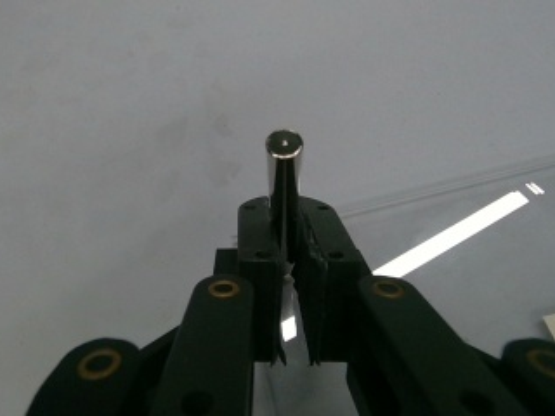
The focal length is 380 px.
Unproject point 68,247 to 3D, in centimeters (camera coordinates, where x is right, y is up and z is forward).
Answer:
(-7.5, -1.4, 12.7)

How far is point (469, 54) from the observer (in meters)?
0.17

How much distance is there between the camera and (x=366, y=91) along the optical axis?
157 mm

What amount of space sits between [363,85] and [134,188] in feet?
0.33

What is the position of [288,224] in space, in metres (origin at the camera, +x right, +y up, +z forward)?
(0.002, -0.004, 0.091)

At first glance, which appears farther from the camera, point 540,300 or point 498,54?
point 498,54

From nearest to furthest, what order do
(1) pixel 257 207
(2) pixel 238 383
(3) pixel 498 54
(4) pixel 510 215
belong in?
(2) pixel 238 383
(1) pixel 257 207
(4) pixel 510 215
(3) pixel 498 54

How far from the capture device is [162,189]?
0.452ft

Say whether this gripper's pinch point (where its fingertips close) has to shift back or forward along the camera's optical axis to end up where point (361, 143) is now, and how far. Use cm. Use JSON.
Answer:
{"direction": "forward", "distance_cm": 3.2}

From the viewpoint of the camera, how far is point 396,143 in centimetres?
14.5

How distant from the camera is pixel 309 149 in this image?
0.474 ft

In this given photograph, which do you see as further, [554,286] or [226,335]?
[554,286]

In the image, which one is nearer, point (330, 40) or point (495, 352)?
point (495, 352)

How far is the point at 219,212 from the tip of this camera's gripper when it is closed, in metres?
0.03

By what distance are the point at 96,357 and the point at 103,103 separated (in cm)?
13.3

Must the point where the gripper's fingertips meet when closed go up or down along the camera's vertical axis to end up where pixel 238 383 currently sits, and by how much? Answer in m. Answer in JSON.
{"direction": "down", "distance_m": 0.017}

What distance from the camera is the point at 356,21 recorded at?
0.18m

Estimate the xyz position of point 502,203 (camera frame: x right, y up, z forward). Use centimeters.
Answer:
(7.5, 0.1, 13.2)

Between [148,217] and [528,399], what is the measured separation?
0.376ft

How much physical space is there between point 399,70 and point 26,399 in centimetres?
18.0

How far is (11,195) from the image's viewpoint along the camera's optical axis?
138 millimetres

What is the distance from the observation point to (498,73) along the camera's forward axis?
0.522 ft

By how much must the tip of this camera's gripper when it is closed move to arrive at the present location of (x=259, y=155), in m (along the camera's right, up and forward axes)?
(-0.007, 0.027, 0.031)

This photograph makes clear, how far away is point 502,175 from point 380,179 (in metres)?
0.04

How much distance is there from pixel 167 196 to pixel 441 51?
0.428ft

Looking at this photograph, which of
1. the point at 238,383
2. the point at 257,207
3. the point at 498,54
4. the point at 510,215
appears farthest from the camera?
the point at 498,54

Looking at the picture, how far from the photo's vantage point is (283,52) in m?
0.17
